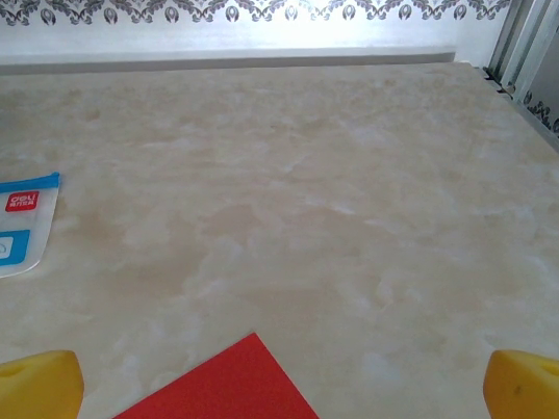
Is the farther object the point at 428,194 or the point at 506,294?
the point at 428,194

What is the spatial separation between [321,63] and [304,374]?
36.2 centimetres

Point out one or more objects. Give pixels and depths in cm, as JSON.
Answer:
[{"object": "sheet", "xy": [216, 411], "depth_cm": 17.4}]

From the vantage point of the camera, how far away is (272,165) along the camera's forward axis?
0.990 ft

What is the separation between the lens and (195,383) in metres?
0.183

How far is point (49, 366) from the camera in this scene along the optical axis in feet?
0.267

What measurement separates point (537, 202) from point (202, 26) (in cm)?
34.5

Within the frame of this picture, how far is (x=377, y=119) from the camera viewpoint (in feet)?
1.166

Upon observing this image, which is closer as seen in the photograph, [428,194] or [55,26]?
[428,194]

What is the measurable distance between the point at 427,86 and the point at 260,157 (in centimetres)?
20.2

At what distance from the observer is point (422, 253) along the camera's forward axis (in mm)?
243

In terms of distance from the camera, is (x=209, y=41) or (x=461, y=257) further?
(x=209, y=41)

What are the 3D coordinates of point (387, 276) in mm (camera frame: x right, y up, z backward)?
(61, -38, -230)

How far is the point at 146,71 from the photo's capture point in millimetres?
443

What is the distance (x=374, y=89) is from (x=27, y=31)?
1.136 feet

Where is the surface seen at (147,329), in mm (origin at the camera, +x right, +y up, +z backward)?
(-66, -60, -202)

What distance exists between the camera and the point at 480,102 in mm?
381

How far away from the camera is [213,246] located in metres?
0.243
